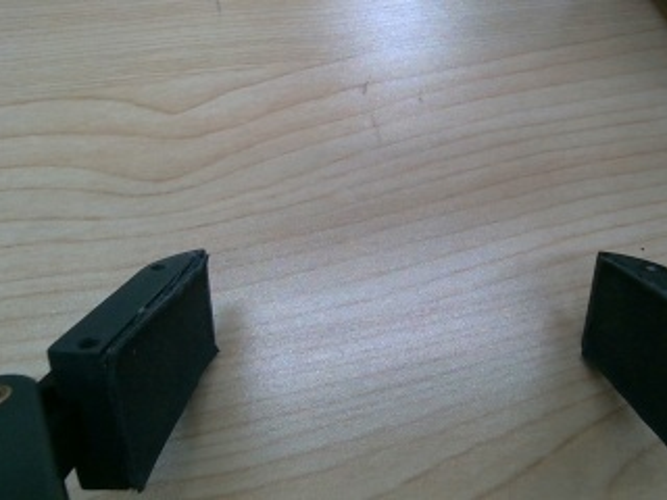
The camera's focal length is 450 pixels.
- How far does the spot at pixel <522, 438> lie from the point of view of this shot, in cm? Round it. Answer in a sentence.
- Along the camera's viewing axis, the spot at pixel <522, 438> is 9 cm out.
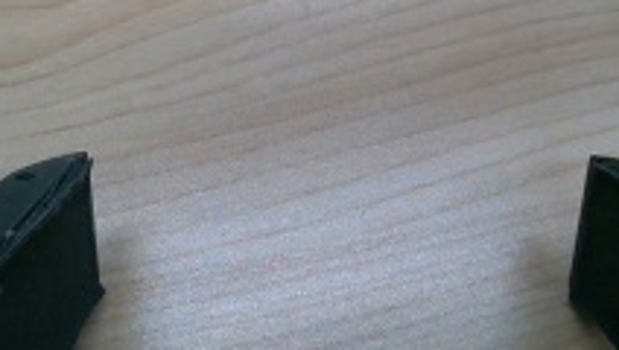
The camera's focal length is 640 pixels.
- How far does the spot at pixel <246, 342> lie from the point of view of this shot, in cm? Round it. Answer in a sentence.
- Along the camera's viewing axis, the spot at pixel <246, 342> is 10 cm out.
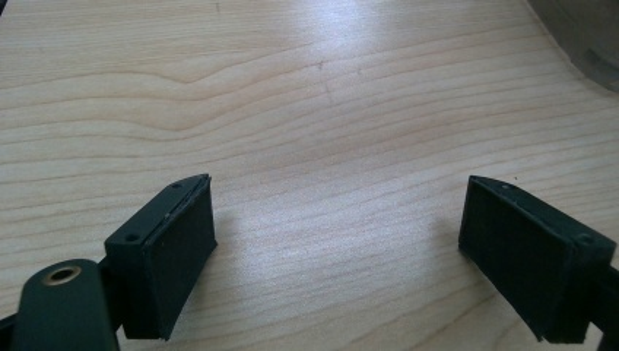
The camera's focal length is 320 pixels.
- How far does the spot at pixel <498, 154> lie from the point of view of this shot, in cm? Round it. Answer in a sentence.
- Along the camera's viewing axis, the spot at pixel <498, 154> is 12 cm out.
